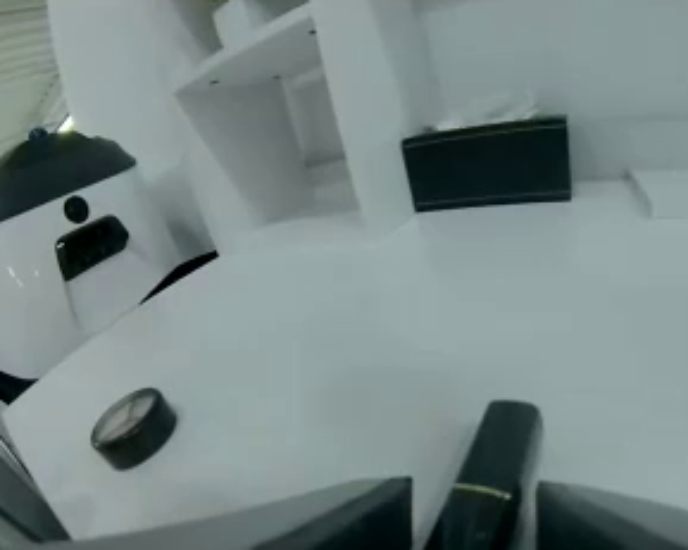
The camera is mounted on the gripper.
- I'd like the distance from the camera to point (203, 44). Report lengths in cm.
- 52.3 cm
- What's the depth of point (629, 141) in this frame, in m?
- 0.386 m
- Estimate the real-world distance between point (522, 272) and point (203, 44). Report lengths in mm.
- 568 mm
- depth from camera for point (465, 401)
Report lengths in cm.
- 14.6 cm
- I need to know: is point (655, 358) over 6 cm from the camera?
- yes
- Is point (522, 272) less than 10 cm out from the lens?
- no
